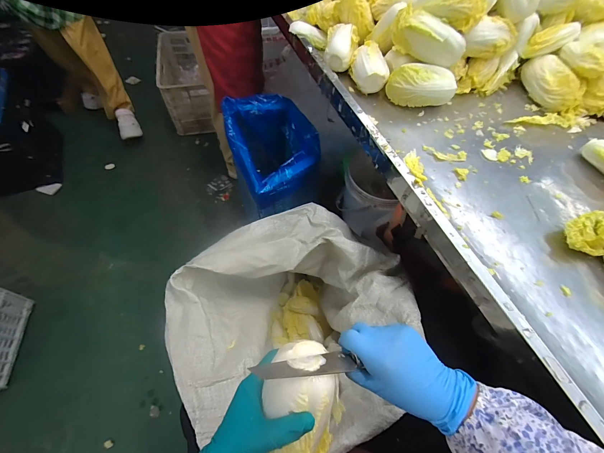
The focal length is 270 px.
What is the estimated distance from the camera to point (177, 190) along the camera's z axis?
1521 millimetres

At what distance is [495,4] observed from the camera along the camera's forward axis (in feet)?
1.978

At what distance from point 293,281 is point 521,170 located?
26.78 inches

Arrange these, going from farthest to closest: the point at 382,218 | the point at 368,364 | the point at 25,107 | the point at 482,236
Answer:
1. the point at 25,107
2. the point at 382,218
3. the point at 482,236
4. the point at 368,364

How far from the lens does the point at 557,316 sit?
38.5 cm

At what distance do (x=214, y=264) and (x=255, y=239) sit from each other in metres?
0.110

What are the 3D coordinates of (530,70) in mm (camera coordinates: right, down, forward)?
(541, -370, 647)

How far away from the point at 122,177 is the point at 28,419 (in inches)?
47.02

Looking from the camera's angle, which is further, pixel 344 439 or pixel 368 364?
pixel 344 439

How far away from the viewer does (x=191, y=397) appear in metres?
0.447

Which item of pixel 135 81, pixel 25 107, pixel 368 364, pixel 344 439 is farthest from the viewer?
pixel 135 81

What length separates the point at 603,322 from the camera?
389 millimetres

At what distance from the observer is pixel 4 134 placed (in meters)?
1.314

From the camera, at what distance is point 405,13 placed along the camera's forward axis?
1.885 ft

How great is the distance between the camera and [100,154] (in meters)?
1.700

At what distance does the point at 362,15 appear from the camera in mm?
669

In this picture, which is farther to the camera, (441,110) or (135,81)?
(135,81)

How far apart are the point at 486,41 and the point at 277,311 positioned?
2.907ft

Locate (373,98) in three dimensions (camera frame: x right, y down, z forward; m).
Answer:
(0.167, -0.298, 0.636)

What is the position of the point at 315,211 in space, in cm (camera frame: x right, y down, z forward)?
(3.6, -3.8, 71.5)

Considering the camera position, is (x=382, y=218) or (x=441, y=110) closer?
(x=441, y=110)

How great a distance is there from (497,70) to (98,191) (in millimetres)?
1908

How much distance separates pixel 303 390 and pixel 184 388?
314 mm
